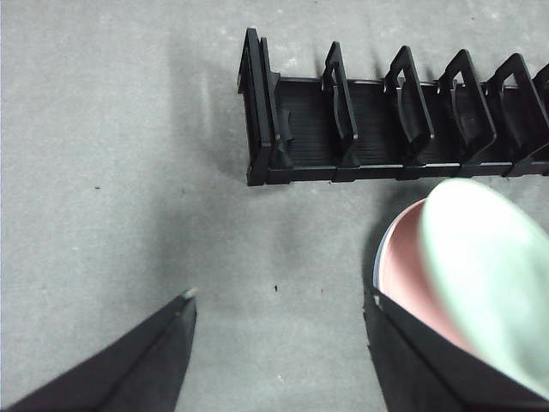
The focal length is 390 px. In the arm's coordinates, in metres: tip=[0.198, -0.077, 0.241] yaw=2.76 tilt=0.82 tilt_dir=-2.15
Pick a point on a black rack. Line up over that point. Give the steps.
Black rack: pixel (332, 128)
Going straight down, the gripper lands at: (228, 355)
Gap right in the image ≈ 0.094 m
Gap up in the image ≈ 0.221 m
Image right, in the arm's axes = (cos(yaw), sin(yaw)) = (cos(2.76), sin(2.76)) = (-0.928, 0.372)
Image up, in the arm's axes = (-sin(yaw), cos(yaw)) = (-0.372, -0.928)
Move = gap right × image right + gap up × image up = 0.094 × (-0.928, 0.372) + 0.221 × (-0.372, -0.928) = (-0.169, -0.170) m
Target = tip + move = (0.198, -0.077) + (-0.169, -0.170) = (0.029, -0.247) m
Distance to move = √((-0.169)² + (-0.170)²) = 0.240 m
Lined up to begin with (within 0.02 m)? 0.240 ≥ 0.02, so no
